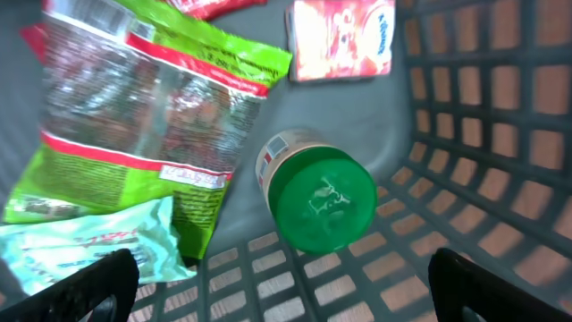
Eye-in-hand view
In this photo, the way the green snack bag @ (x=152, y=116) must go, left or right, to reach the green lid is right.
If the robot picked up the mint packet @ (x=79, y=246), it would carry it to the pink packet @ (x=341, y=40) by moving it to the right in the frame.
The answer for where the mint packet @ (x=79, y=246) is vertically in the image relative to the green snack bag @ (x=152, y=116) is down.
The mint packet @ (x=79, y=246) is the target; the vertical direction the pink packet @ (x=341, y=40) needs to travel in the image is down.
